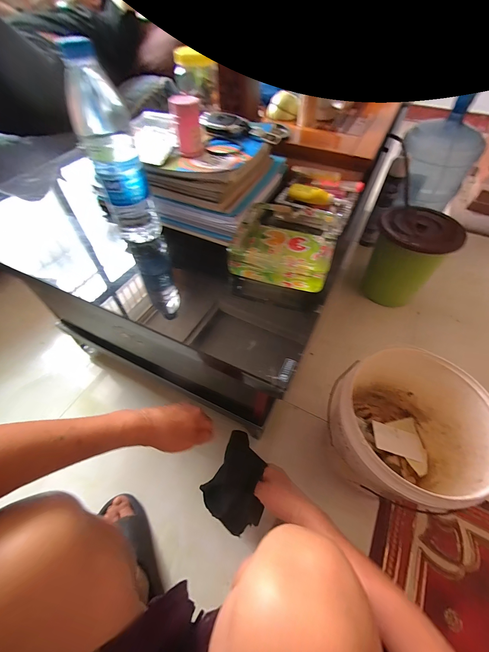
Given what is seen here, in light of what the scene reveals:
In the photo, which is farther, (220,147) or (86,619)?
(220,147)

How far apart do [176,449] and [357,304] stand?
83.0cm

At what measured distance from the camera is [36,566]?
7.98 inches

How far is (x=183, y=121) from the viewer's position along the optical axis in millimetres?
370

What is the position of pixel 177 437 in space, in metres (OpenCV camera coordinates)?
(-0.086, 0.144, 0.349)

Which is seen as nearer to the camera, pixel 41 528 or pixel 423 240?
pixel 41 528

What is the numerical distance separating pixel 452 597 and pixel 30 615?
27.74 inches

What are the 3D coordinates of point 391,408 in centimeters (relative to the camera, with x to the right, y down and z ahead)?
(38.0, 21.3, 70.0)

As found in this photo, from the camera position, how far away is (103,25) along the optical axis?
101.1cm

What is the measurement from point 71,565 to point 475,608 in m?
0.718

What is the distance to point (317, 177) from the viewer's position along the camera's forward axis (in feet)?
1.569

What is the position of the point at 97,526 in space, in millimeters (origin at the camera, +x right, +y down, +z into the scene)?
(-140, 191, 257)

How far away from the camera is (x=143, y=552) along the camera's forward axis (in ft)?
1.710

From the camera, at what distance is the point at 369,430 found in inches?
25.01

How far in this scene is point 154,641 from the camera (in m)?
0.276

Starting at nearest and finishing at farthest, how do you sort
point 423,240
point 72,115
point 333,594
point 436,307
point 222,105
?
1. point 333,594
2. point 72,115
3. point 222,105
4. point 423,240
5. point 436,307

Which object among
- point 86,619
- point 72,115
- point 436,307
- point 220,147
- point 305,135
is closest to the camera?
point 86,619

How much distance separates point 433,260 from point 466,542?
0.713 metres

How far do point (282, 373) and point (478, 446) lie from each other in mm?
451

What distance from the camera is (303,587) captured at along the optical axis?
0.197 metres

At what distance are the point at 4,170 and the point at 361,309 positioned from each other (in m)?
1.281

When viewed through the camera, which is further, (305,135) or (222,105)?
(305,135)

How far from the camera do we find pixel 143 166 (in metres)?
0.366
